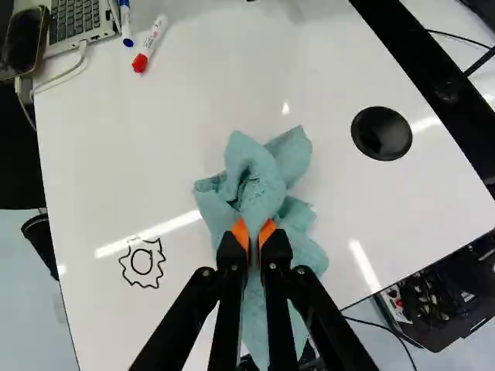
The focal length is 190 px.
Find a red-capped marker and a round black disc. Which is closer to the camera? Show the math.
Red-capped marker: pixel (150, 44), depth ≈ 31.1 cm
Round black disc: pixel (382, 132), depth ≈ 27.4 cm
Compare the depths: 27.4 < 31.1
Closer to the camera: round black disc
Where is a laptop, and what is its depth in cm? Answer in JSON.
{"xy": [76, 19], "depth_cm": 33.2}
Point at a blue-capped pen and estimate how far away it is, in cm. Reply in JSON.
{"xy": [127, 24], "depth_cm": 32.3}
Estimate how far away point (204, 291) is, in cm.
11.3
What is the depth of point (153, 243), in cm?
25.2
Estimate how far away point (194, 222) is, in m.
0.257
